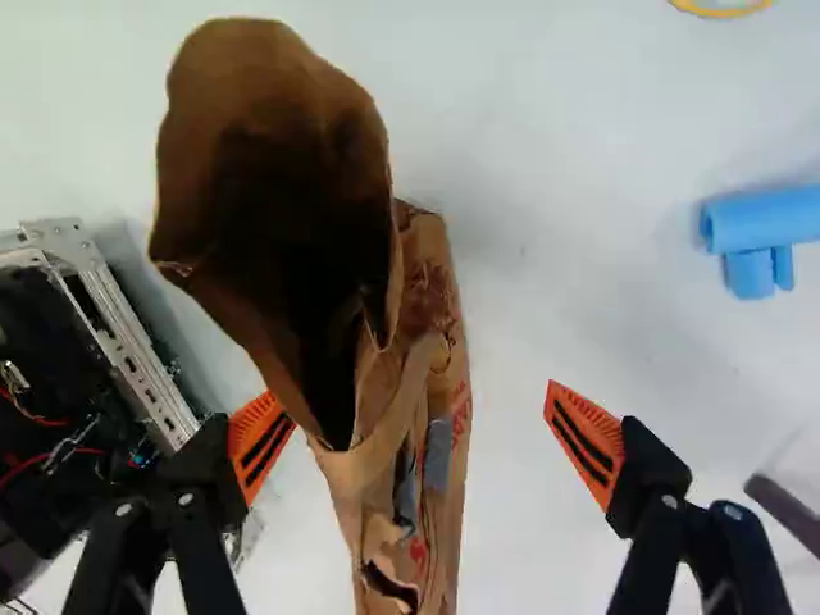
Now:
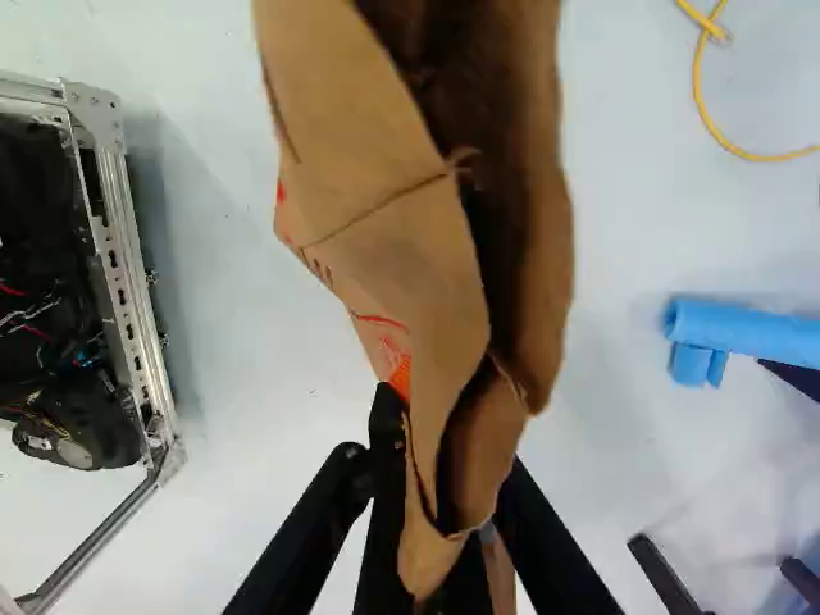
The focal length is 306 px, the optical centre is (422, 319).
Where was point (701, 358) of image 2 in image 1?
[760, 262]
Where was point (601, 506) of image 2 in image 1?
[700, 458]
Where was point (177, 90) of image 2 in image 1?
[129, 191]
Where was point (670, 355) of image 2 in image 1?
[723, 270]
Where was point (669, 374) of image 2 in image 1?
[729, 291]
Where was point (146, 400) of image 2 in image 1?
hidden
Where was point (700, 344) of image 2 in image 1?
[751, 247]
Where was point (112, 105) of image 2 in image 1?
[76, 228]
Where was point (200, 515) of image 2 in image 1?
[298, 568]
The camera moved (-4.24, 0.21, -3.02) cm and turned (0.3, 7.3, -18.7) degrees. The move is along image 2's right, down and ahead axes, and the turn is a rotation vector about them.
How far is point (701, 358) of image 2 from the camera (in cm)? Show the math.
Same point in image 1: (760, 262)
Lens distortion: too large to triangulate
Depth ≈ 39.4 cm
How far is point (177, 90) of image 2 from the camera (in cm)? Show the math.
Same point in image 1: (129, 191)
Lens distortion: too large to triangulate
Depth ≈ 36.0 cm
